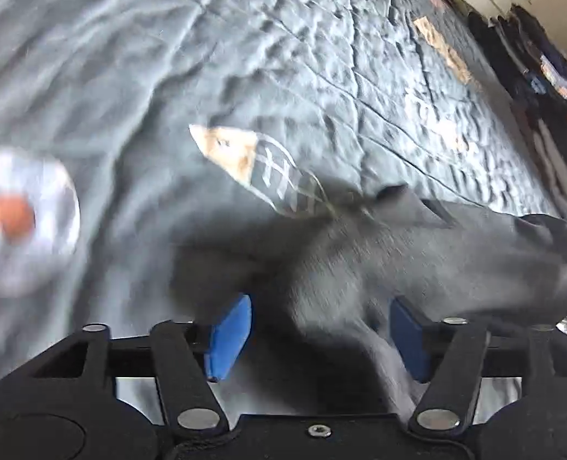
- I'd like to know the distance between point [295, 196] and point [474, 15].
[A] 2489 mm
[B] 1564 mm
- [B] 1564 mm
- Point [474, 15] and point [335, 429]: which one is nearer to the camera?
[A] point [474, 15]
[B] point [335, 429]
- [B] point [335, 429]
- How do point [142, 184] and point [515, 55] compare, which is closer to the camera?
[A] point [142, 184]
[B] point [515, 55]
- [A] point [142, 184]
